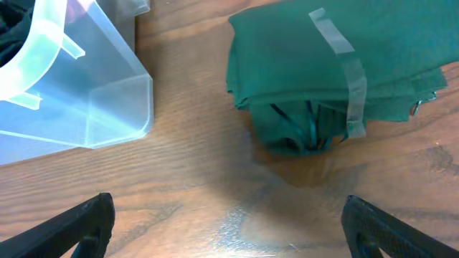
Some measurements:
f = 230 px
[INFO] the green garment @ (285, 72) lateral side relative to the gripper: Right.
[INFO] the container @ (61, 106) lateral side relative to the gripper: Left.
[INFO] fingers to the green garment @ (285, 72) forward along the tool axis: 4.1in.
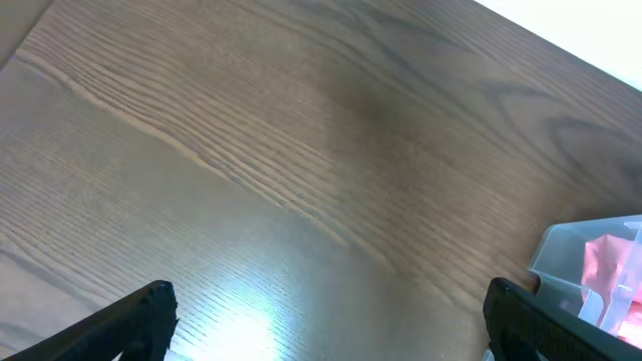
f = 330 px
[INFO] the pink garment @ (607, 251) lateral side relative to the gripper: Right.
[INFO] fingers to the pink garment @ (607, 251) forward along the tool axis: 7.5in.
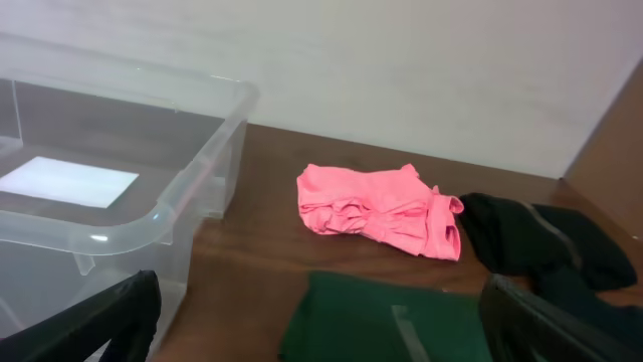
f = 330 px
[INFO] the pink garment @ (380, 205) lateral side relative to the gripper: Right.
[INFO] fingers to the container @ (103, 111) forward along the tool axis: 12.4in.
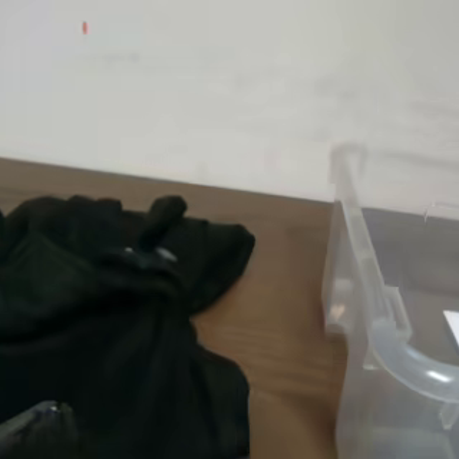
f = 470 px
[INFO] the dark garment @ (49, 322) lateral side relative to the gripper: Left.
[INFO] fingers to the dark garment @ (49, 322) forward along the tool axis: 6.0in.
